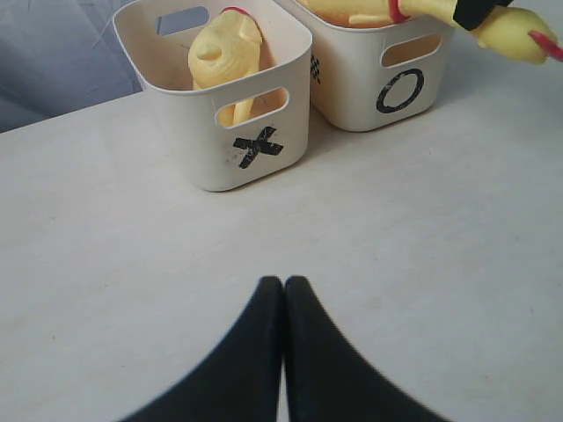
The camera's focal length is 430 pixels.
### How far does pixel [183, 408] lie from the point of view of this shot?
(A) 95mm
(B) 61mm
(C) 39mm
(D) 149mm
(B) 61mm

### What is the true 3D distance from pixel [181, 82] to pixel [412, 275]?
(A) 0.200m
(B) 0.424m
(B) 0.424m

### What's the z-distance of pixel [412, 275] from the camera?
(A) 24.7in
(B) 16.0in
(B) 16.0in

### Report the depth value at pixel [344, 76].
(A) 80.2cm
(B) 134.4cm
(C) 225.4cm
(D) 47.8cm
(D) 47.8cm

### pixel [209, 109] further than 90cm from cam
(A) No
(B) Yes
(A) No

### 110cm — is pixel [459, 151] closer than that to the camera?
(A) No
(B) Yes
(B) Yes

